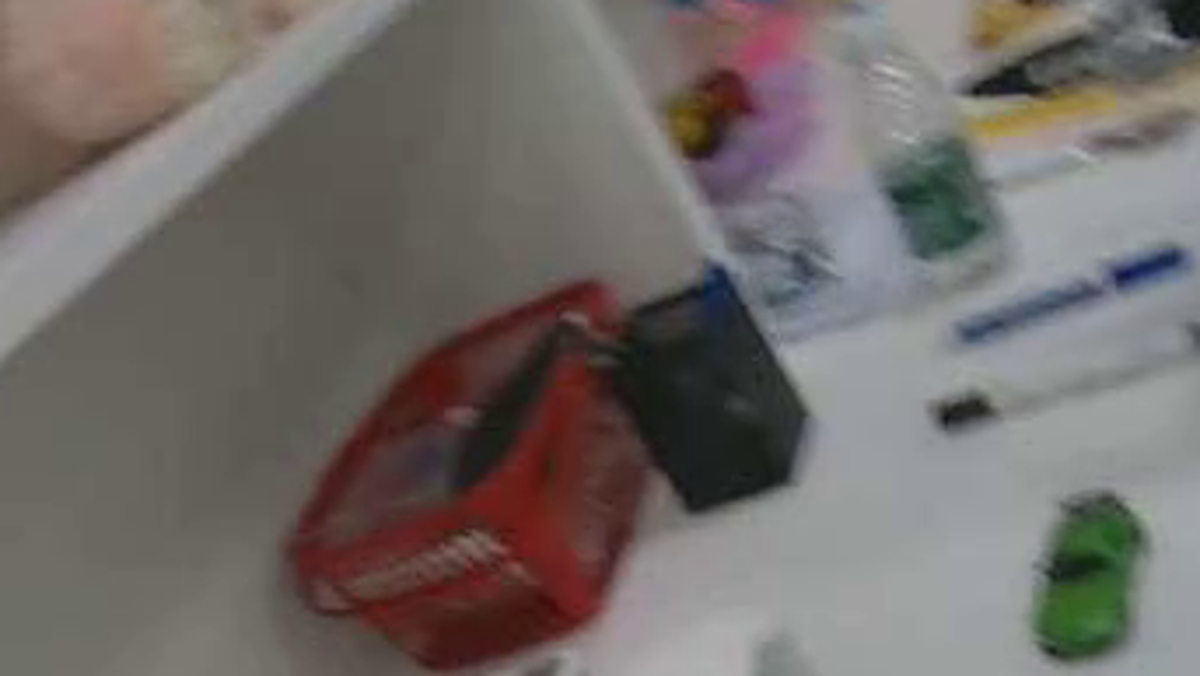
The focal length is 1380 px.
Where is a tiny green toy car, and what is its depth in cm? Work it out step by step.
Position in the image: (1086, 569)
Endpoints: (1046, 571), (1135, 586)
Size in pixels = sqrt((1135 - 1046)^2 + (586 - 571)^2) = 90 px
Real size: about 3.6 cm
Depth = focal length * real size / size in pixels = 1380 * 3.6 / 90 = 55.2 cm
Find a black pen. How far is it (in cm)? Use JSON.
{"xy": [1072, 380], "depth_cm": 71.2}
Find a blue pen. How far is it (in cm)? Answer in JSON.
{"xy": [1079, 292], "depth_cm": 77.6}
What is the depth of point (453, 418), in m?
0.948
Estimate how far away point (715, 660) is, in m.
0.515
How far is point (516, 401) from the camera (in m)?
0.838
